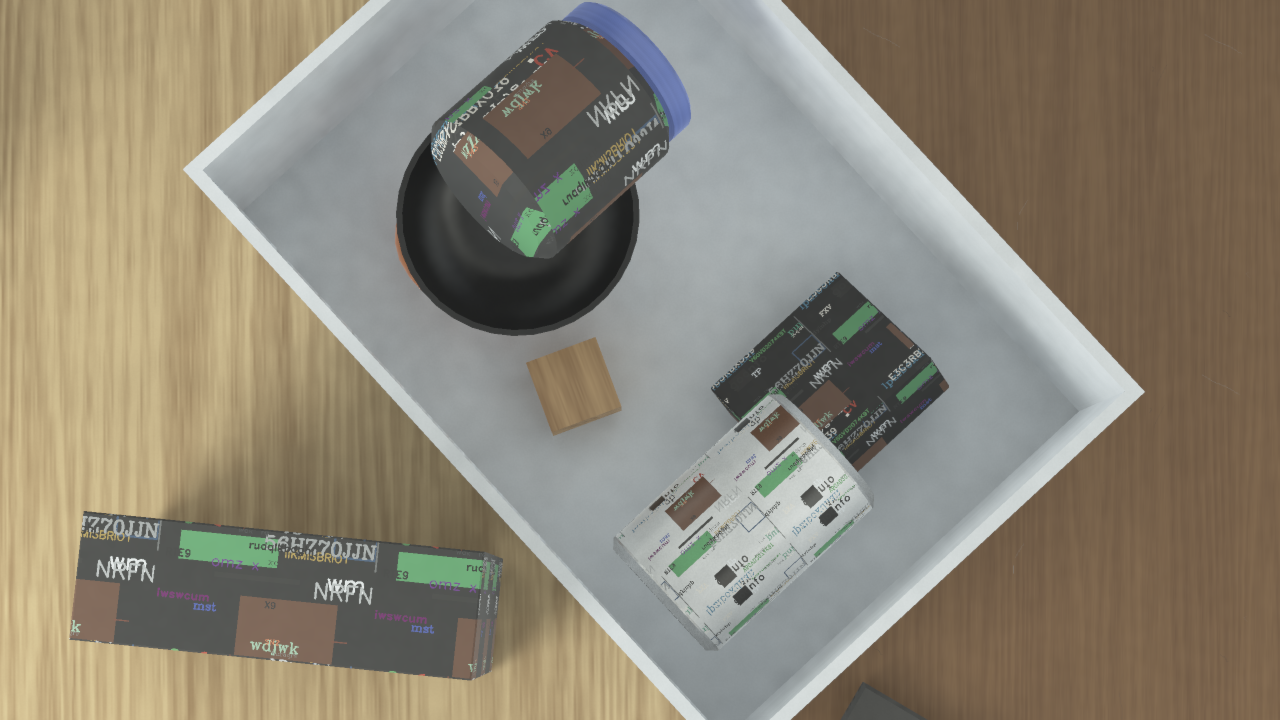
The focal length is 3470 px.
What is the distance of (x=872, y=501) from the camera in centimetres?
166.0

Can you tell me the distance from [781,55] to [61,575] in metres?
0.455

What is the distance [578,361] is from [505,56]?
169 millimetres

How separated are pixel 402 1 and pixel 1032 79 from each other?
0.350 meters

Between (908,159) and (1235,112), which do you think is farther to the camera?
(1235,112)

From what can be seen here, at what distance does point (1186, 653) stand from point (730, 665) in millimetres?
234

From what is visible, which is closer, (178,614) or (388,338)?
(178,614)

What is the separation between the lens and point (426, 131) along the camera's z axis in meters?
1.789

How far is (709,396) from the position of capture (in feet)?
5.840

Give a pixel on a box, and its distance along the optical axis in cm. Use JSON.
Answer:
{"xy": [838, 372], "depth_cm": 173.0}

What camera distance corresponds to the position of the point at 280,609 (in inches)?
61.04

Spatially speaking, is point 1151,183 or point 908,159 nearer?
point 908,159

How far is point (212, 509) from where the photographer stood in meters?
1.778

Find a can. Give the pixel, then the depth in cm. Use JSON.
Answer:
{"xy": [744, 521], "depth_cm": 163.3}

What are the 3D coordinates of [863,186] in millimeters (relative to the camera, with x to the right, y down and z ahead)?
(115, -89, 1788)

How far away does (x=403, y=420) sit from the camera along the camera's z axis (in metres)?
1.782

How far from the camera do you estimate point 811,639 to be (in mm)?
1771

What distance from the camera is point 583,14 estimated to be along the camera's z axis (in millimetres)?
1623

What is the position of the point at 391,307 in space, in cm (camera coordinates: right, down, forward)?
(-12.8, -2.7, 178.3)
